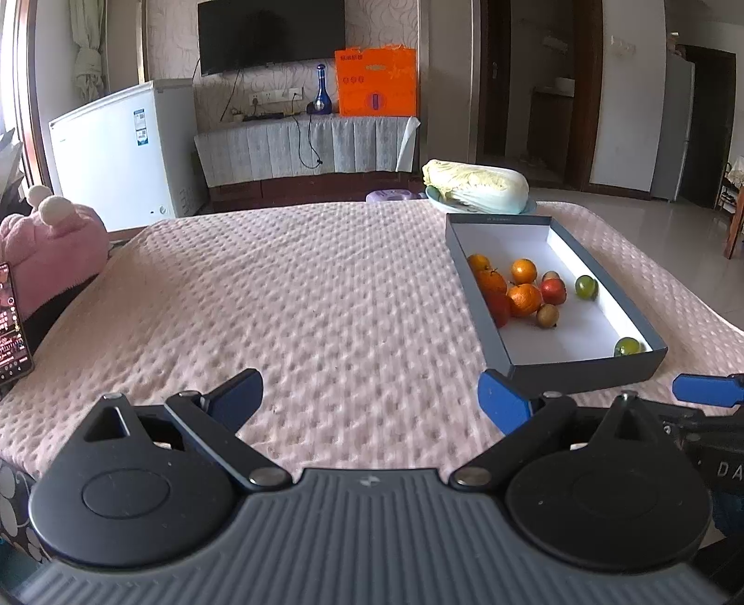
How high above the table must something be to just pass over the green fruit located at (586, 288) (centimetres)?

2.7 centimetres.

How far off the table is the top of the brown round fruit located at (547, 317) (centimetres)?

2.5 centimetres.

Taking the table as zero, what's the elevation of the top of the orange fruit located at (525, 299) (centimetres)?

3.9 centimetres.

